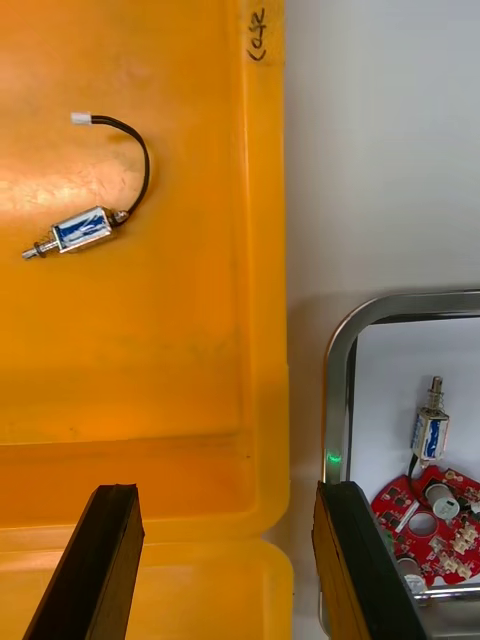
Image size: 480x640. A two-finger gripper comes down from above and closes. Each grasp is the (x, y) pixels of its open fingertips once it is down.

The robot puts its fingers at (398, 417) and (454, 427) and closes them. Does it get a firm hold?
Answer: Yes

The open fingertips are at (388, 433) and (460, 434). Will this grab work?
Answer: Yes

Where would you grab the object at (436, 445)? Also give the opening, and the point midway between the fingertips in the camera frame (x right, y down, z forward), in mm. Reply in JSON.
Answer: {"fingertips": [[401, 410], [455, 420]], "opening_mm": 38, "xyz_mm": [129, 69, 254]}

